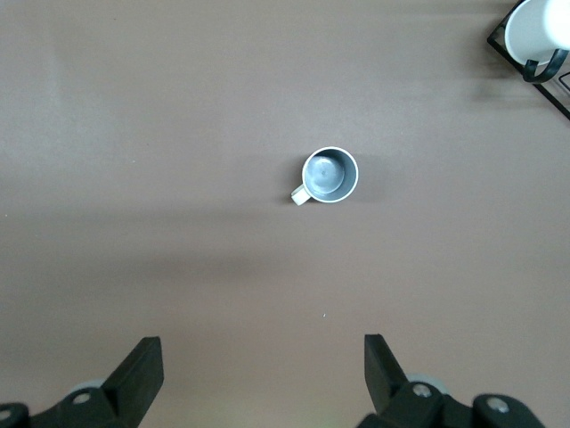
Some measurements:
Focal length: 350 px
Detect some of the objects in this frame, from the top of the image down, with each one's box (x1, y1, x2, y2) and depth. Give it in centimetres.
white mug: [505, 0, 570, 83], 45.7 cm
white cup: [291, 146, 359, 206], 59.5 cm

